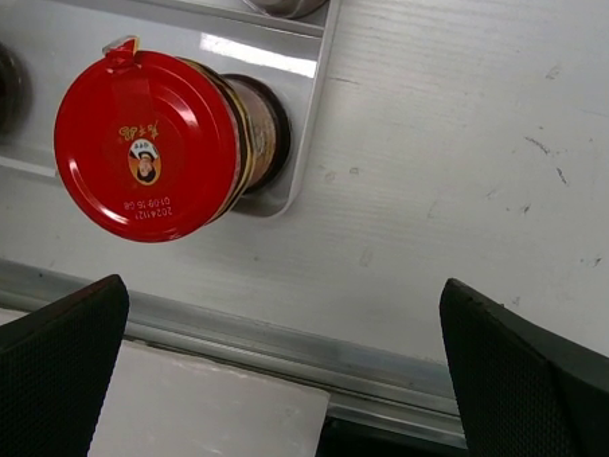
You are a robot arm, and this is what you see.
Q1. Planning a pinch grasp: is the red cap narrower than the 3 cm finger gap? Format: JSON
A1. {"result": false}

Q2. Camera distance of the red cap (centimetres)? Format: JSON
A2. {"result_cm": 17.2}

